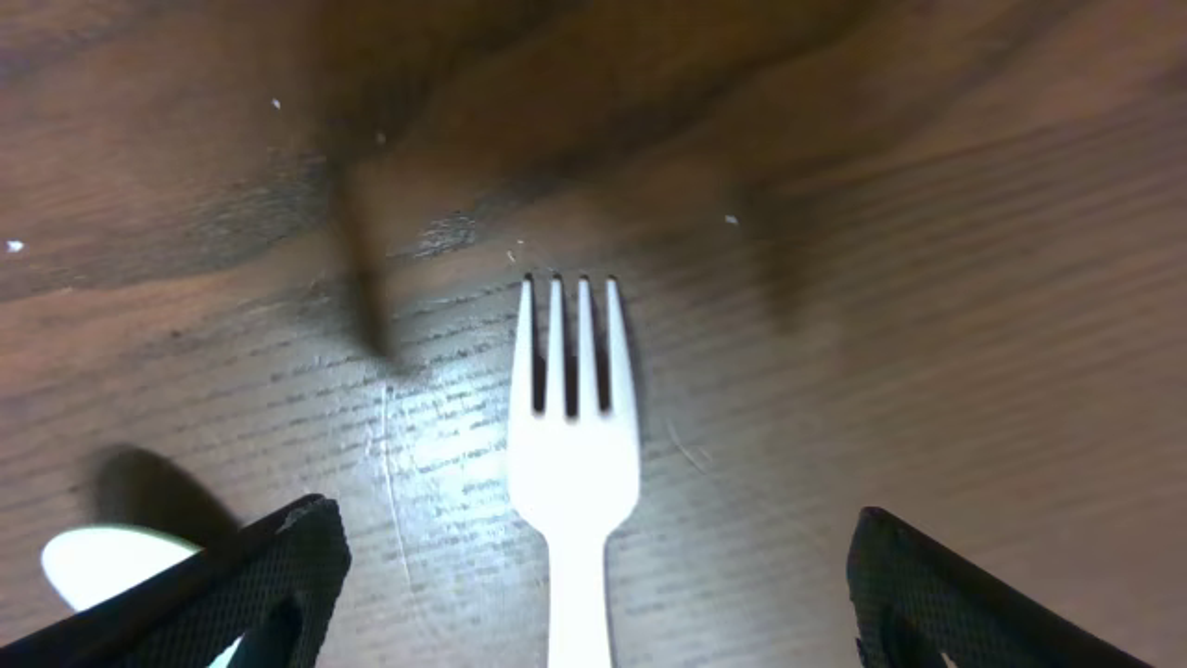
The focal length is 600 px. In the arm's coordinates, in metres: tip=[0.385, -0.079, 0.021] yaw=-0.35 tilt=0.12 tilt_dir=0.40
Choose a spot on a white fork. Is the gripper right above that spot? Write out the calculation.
White fork: at (570, 453)
Going straight down, the gripper lands at: (577, 471)
Offset right in the picture ≈ -0.001 m
Offset up in the picture ≈ 0.004 m
Picture right, in the arm's axes = (cos(yaw), sin(yaw)) = (cos(-0.35), sin(-0.35)) = (0.939, -0.343)
Picture up, in the arm's axes = (-sin(yaw), cos(yaw)) = (0.343, 0.939)
Move = offset right × picture right + offset up × picture up = -0.001 × (0.939, -0.343) + 0.004 × (0.343, 0.939) = (0.000, 0.004) m
New position = tip + move = (0.385, -0.079) + (0.000, 0.004) = (0.385, -0.075) m
Length of the move = √(0.000² + 0.004²) = 0.004 m
Lined up (within 0.02 m)? 0.004 < 0.02, so yes
